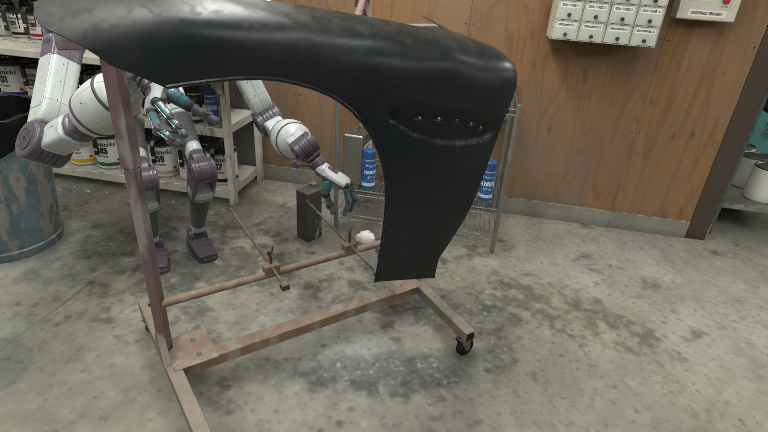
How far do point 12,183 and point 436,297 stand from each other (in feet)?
5.785

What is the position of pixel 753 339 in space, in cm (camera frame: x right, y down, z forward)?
(146.7, 49.0, 192.7)

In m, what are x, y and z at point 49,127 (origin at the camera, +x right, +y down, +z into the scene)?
(-0.932, -0.247, 1.352)

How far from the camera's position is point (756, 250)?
2593mm

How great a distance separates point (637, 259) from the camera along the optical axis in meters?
2.432

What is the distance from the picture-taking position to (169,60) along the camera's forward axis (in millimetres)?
852

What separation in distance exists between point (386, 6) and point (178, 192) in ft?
5.084

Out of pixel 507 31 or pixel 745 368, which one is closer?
pixel 745 368

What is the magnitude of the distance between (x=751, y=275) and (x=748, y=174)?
760 millimetres

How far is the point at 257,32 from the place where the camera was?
2.939 ft

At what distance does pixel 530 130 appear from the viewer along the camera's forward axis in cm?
258.4

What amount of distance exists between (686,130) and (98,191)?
10.365ft

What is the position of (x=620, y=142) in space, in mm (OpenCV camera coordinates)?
(1228, -382, 2520)

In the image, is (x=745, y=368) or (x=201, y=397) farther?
(x=745, y=368)

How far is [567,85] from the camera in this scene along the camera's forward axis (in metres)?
2.450

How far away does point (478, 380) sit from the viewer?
1644 mm

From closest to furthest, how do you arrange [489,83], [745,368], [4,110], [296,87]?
[489,83]
[745,368]
[4,110]
[296,87]

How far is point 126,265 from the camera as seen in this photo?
2.117 metres

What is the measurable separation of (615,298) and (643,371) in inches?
17.47

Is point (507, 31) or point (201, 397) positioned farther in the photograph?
point (507, 31)

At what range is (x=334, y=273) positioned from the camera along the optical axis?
2160mm

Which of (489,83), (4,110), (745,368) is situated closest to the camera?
(489,83)

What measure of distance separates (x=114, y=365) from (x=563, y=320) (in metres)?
1.657
